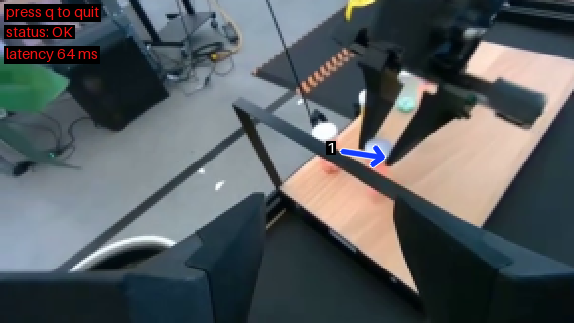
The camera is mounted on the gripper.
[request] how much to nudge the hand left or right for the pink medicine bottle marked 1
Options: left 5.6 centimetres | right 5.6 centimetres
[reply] right 5.6 centimetres
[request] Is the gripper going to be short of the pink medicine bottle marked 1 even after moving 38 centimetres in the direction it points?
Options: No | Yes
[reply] No
